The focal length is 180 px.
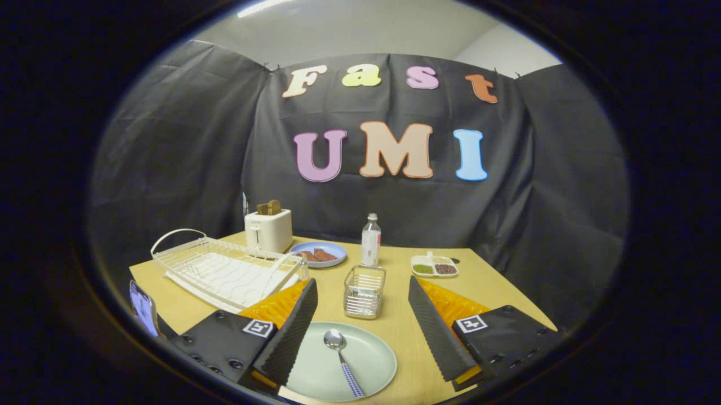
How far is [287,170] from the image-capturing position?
0.943 metres

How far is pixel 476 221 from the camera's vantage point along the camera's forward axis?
737 millimetres

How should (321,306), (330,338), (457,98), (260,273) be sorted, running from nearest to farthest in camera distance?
(330,338), (321,306), (260,273), (457,98)

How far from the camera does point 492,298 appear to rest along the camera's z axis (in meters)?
0.323

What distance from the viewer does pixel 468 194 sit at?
0.761 meters

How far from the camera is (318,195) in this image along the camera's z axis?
36.86 inches

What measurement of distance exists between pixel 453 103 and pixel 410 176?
541 mm

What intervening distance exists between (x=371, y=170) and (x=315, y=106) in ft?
1.819

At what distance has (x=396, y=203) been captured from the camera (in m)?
0.860

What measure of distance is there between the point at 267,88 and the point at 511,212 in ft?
5.578

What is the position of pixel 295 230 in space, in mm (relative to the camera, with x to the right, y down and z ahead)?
(-395, 133, 987)

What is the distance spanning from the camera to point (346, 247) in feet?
2.467

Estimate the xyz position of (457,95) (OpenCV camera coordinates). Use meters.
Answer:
(0.500, -0.709, 0.719)

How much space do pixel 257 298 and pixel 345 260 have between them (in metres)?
0.353

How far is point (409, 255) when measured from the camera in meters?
0.663

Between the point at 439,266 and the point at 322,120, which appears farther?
the point at 322,120

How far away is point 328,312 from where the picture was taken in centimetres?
33.0

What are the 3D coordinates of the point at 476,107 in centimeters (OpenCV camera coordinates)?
(59.7, -62.8, 70.4)

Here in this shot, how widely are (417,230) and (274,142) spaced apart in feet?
3.166

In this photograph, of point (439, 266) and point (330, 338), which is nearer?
point (330, 338)

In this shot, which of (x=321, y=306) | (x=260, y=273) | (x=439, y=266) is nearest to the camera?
(x=321, y=306)

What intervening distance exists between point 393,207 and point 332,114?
2.154 ft
